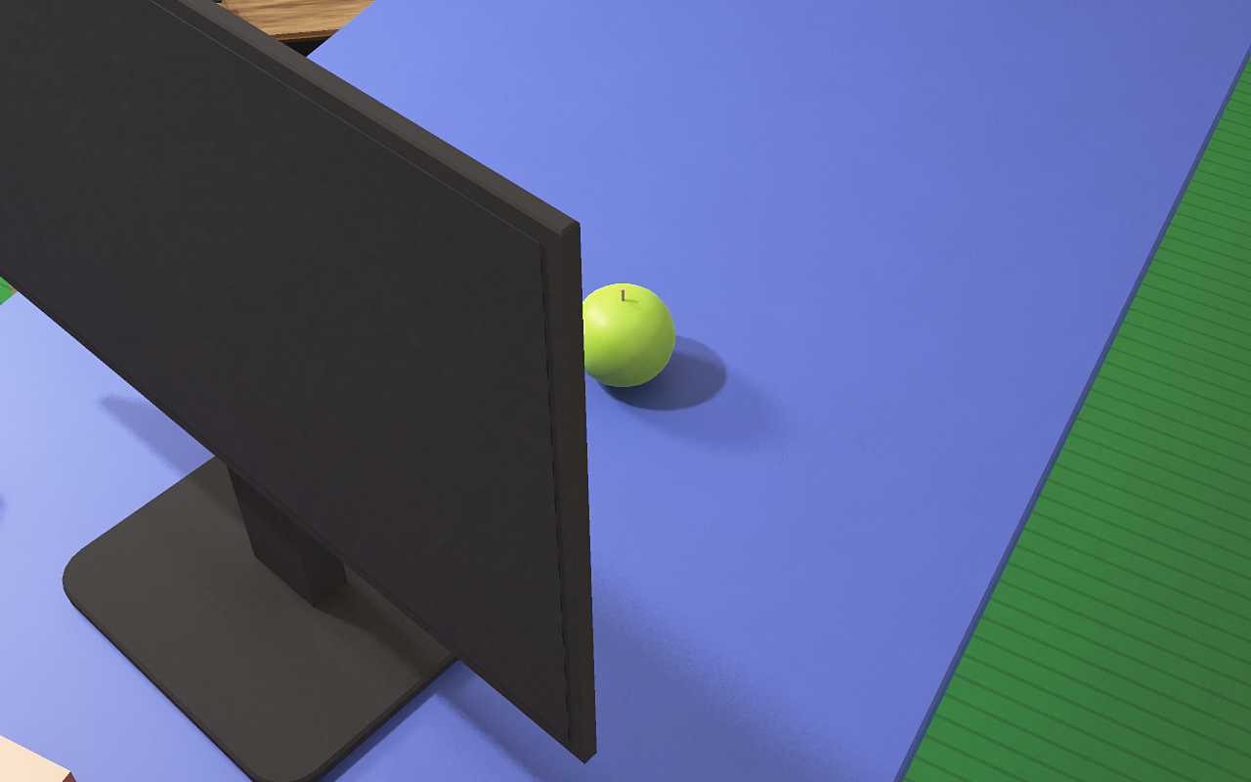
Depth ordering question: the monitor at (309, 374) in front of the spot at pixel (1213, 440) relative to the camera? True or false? True.
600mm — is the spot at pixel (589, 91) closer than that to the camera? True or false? False.
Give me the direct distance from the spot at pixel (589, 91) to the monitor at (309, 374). About 634mm.
